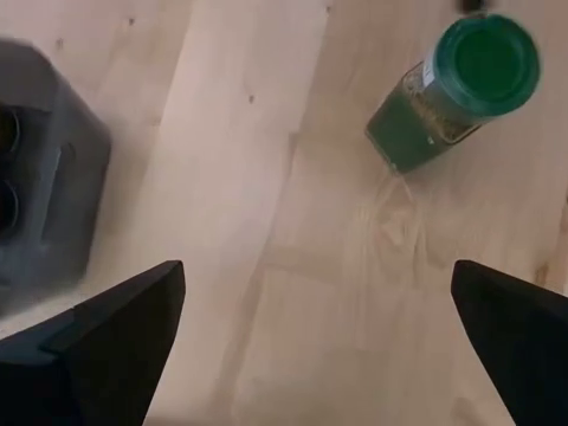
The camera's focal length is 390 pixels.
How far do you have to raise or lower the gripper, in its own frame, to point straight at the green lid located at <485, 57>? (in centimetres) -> It's 6.4 cm up in the gripper's frame.
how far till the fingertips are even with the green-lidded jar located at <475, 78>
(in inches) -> 2.7 in from the fingertips.
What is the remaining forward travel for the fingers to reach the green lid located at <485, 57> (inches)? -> Roughly 2.9 in.
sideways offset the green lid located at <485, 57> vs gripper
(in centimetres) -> That's 7.3 cm right.
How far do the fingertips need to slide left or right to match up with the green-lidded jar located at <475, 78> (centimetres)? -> Around 6.9 cm right.
